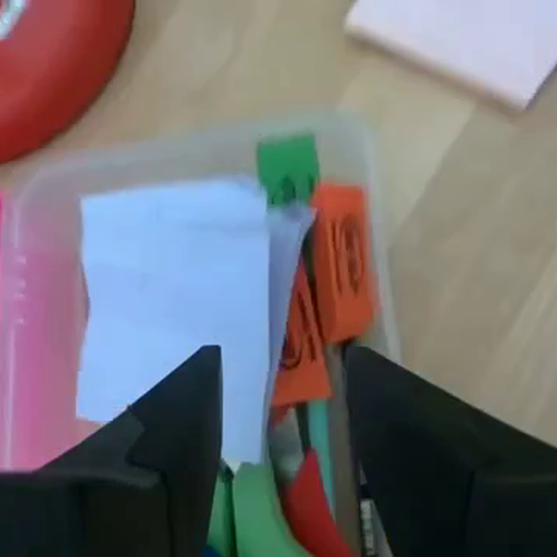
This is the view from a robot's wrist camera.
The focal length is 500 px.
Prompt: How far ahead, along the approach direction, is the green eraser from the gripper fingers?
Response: About 7.1 cm, forward only.

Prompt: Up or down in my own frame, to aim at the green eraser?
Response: Move up in the image.

